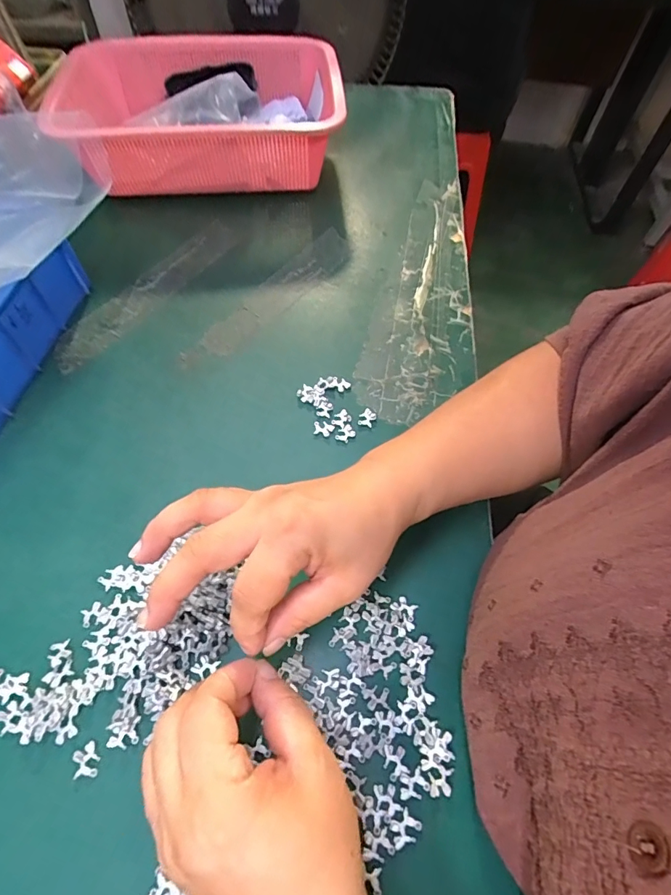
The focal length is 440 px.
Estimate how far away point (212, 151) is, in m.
0.446
